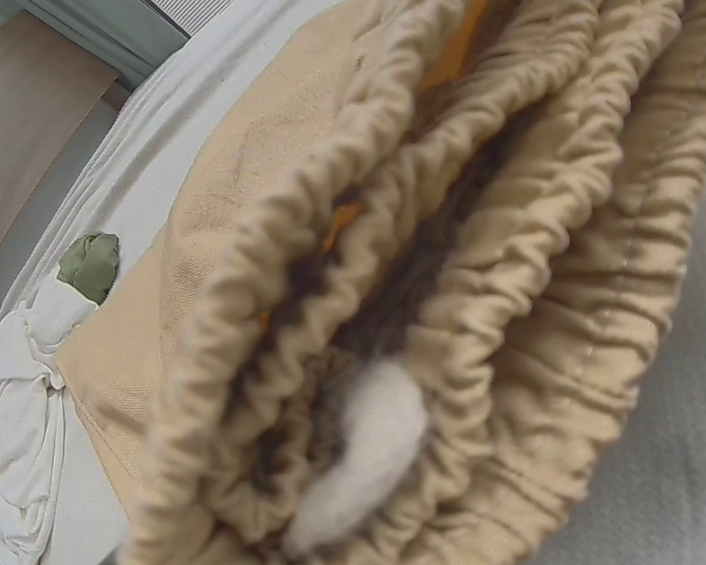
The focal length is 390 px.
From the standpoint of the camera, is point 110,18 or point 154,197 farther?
point 110,18

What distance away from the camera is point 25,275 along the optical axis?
649 millimetres

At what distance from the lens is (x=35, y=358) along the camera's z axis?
25.9 cm

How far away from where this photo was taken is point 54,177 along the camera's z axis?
0.844 meters

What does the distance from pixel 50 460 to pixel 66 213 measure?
64.8 cm

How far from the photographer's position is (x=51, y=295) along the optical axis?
283mm

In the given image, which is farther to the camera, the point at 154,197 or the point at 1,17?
the point at 1,17

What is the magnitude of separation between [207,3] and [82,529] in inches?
47.39

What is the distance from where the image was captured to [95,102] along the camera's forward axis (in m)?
0.918

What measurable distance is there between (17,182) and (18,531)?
89.8 cm

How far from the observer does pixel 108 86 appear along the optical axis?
95.3cm

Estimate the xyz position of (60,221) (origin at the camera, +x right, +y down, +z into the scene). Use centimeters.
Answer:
(-59.7, -10.8, 66.4)

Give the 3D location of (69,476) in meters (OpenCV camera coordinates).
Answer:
(-0.177, 0.134, 0.206)

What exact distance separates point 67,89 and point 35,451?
108.9 centimetres

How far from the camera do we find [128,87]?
40.49 inches

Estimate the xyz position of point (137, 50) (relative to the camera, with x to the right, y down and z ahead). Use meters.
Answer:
(-0.628, -0.670, 0.910)

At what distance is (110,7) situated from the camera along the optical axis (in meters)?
0.777

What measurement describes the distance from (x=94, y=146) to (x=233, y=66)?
87.9 cm

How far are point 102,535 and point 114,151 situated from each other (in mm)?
737

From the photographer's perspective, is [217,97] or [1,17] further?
[1,17]

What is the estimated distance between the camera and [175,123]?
15.57 inches
